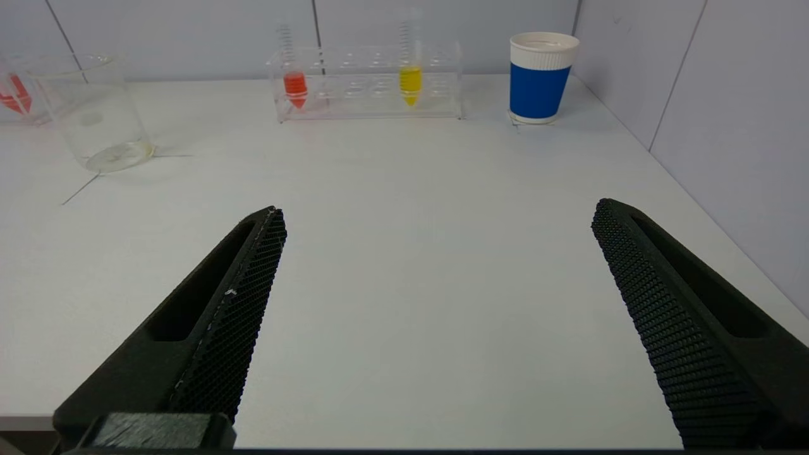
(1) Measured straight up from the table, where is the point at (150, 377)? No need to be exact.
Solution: It's 6 inches up.
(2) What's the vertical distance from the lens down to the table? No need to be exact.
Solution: The camera is at 9 inches.
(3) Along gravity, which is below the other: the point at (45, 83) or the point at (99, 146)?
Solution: The point at (99, 146) is lower.
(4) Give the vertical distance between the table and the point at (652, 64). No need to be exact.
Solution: Its height is 3 inches.
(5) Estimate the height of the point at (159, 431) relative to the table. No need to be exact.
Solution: Its height is 6 inches.
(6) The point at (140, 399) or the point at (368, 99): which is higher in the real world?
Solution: It's the point at (140, 399).
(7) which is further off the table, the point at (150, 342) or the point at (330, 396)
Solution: The point at (150, 342) is higher.
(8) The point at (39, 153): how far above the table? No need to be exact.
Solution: It's 0 inches up.
